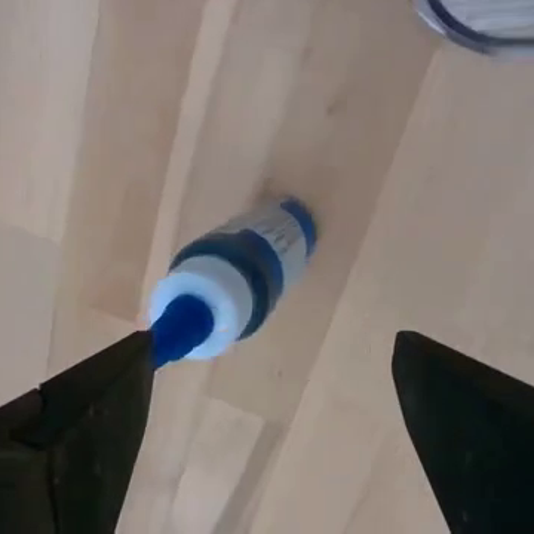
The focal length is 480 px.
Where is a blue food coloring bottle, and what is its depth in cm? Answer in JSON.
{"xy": [236, 278], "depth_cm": 13.7}
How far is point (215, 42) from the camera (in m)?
0.201
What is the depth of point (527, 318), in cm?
20.0
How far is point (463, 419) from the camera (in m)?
0.079
